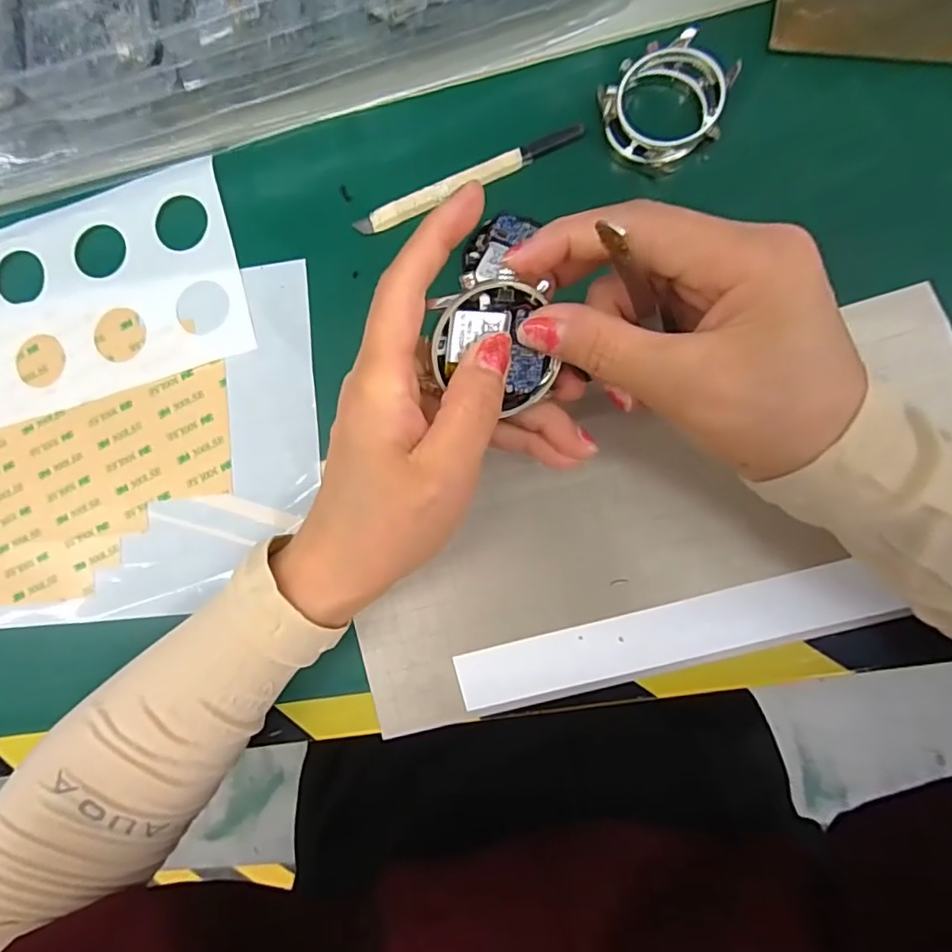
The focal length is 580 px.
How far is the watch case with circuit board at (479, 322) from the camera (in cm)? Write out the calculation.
Opposite edges: (501, 278), (501, 419)
Physical size parallel to the image plane ≈ 4.8 cm
Size in the image = 419 − 278 = 141 px
Depth = focal length × physical size / size in the image = 580 × 4.8 / 141 = 19.7 cm
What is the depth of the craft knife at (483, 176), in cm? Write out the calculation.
Opposite edges: (356, 230), (584, 127)
Physical size parallel to the image plane ≈ 12.0 cm
Size in the image = √((584 − 356)² + (230 − 127)²) = 250 px
Depth = focal length × physical size / size in the image = 580 × 12.0 / 250 = 27.8 cm
